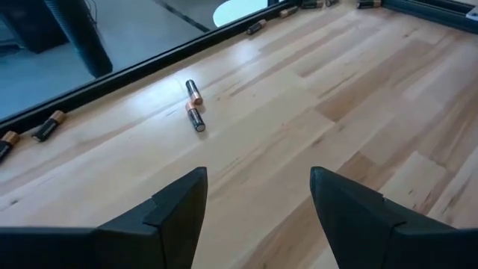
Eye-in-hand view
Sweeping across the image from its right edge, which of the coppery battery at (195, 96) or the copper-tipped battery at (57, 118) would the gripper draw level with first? the coppery battery
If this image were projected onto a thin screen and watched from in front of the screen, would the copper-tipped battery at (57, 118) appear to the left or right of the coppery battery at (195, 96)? left
